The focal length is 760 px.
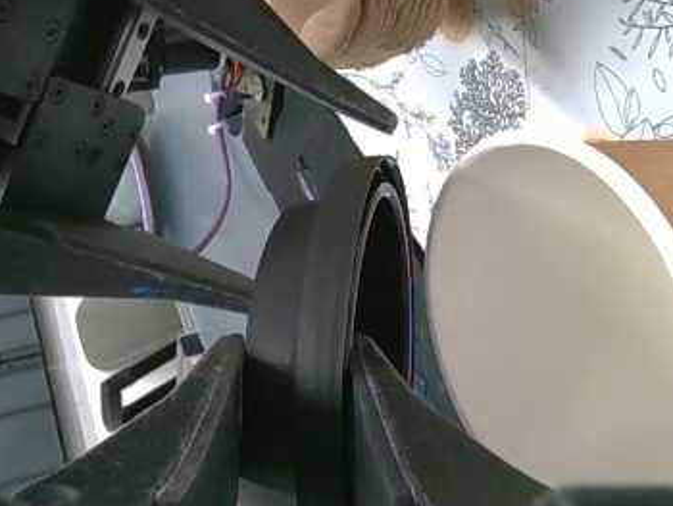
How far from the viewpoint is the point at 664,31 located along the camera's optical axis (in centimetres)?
22.9

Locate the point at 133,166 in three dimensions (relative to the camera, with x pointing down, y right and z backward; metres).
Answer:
(-0.107, -0.251, -0.923)

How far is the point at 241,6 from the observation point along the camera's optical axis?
190 millimetres

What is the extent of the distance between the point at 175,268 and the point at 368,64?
0.423 ft

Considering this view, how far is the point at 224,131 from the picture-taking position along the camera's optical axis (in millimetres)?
665

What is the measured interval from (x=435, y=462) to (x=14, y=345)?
271.1cm

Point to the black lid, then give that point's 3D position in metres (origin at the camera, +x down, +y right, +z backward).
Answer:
(314, 362), at (0.018, -0.004, -0.123)

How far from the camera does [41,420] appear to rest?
7.832ft

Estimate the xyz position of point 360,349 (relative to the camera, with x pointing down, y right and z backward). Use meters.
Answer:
(0.017, 0.004, -0.134)

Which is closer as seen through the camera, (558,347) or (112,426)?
(558,347)

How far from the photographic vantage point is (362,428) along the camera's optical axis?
0.326 ft

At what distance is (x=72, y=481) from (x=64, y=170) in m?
0.160

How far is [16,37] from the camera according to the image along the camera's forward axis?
0.182m

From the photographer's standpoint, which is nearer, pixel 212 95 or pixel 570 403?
pixel 570 403

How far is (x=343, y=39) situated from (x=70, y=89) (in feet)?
0.307

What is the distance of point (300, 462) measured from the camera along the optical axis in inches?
4.90

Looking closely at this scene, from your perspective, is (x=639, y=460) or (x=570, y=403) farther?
(x=570, y=403)

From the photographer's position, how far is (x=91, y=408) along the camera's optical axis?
8.190 ft
